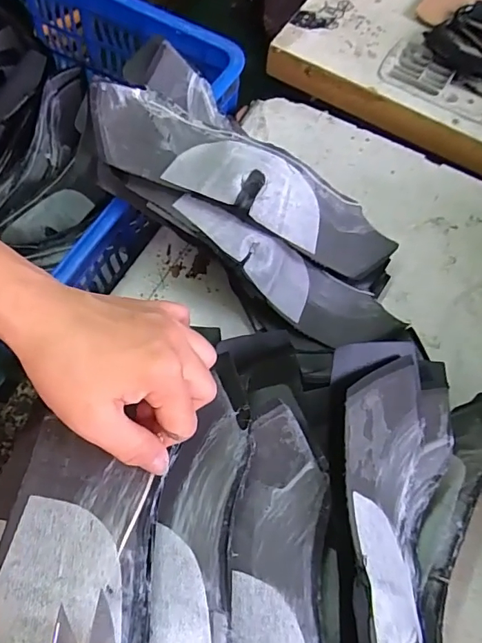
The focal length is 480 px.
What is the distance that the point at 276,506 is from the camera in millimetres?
270

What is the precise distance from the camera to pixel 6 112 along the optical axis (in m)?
0.69

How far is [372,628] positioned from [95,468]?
0.532 feet

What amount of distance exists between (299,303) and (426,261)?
0.523 feet

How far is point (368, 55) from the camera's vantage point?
23.12 inches

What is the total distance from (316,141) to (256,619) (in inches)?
19.85

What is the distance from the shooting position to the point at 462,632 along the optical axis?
0.38 meters

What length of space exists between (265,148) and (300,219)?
0.07 metres

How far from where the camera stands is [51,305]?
223 millimetres

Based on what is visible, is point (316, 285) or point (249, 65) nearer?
point (316, 285)

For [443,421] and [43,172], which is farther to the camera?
[43,172]

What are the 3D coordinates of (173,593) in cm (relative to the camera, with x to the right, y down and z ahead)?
(-3.4, 13.5, 23.0)

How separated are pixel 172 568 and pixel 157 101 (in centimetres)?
38.1

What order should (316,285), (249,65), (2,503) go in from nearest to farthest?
(2,503) < (316,285) < (249,65)

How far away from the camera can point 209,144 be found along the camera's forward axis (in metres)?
0.42

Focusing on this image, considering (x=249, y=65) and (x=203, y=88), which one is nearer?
(x=203, y=88)

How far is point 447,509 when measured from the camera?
34.2 centimetres

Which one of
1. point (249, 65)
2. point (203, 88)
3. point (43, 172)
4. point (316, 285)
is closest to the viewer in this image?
point (316, 285)

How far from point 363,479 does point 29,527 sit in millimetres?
180

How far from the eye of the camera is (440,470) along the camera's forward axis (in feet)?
1.10

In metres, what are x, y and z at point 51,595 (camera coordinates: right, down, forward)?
(-0.084, 0.121, 0.203)

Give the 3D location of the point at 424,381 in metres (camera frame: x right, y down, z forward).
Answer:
(0.124, 0.042, 0.326)

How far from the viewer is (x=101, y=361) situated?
21.6 centimetres
